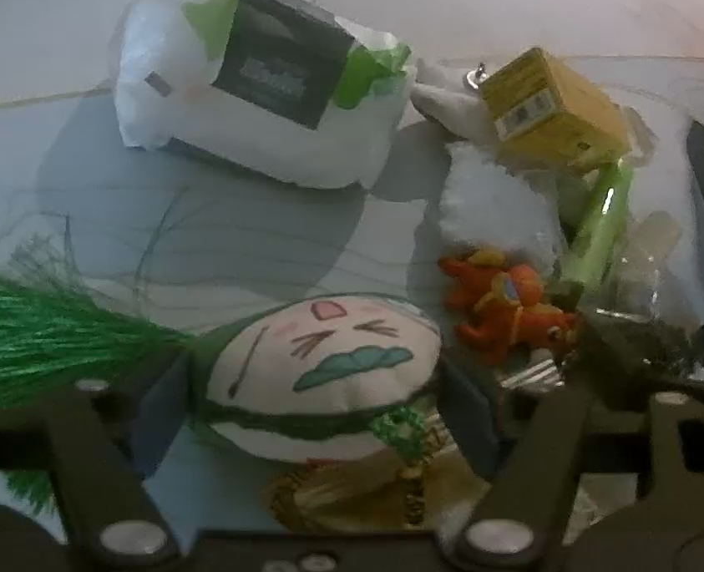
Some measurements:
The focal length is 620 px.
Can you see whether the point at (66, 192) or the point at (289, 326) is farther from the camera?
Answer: The point at (66, 192).
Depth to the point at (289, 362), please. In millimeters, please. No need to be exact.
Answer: Approx. 135 mm.
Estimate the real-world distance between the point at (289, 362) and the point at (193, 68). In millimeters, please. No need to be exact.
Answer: Approx. 131 mm.
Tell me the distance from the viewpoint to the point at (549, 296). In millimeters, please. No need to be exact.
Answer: Approx. 221 mm.
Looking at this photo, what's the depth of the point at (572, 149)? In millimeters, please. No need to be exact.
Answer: Approx. 235 mm.
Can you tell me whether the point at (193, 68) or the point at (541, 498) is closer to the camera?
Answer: The point at (541, 498).
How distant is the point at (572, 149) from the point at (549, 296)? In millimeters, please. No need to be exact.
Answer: Approx. 61 mm.
